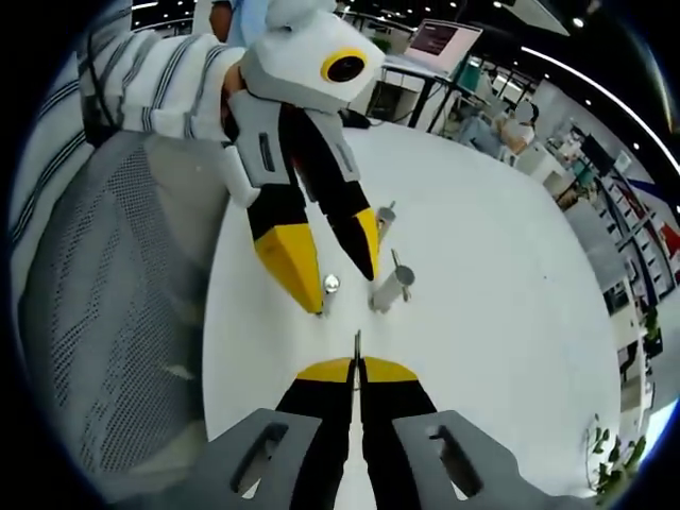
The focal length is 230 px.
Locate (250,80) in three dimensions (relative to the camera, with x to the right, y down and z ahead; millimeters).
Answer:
(-55, -98, 84)

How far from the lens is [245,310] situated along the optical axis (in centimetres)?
19.8

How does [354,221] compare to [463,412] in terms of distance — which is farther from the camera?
[463,412]

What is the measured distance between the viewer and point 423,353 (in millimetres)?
216

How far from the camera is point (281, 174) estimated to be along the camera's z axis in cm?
10.3

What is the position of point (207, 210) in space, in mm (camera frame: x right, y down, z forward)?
(-184, -62, 241)

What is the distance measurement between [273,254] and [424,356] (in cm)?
19.3

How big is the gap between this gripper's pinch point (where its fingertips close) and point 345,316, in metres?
0.096

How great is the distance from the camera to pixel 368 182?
347 millimetres

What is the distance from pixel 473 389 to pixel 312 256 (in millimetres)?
240

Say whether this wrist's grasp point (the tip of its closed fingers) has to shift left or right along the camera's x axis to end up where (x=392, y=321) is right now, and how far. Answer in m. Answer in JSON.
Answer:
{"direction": "right", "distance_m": 0.039}

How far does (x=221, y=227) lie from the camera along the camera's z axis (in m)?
0.241

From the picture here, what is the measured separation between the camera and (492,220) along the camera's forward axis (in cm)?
39.3

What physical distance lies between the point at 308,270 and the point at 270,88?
0.103 metres

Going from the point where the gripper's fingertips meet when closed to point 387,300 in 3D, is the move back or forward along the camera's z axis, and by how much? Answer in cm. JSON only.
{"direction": "forward", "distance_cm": 8.1}

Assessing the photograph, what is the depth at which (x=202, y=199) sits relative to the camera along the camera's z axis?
23.4 centimetres

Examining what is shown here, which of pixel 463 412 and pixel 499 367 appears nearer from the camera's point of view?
pixel 463 412

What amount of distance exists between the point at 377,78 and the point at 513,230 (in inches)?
70.78

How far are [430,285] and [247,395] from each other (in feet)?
0.777

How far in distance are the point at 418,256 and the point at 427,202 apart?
124 mm

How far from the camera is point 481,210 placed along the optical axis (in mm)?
400

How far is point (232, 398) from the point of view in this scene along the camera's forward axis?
14.9cm

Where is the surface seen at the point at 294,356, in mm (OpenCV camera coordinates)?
(-52, 89, 187)

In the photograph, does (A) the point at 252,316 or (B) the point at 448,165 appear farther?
(B) the point at 448,165

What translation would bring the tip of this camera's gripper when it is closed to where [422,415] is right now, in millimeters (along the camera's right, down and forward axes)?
(18, -14, -71)

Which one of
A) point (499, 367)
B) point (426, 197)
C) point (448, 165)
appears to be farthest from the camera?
point (448, 165)

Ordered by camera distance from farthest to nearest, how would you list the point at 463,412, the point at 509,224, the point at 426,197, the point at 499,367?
the point at 509,224
the point at 426,197
the point at 499,367
the point at 463,412
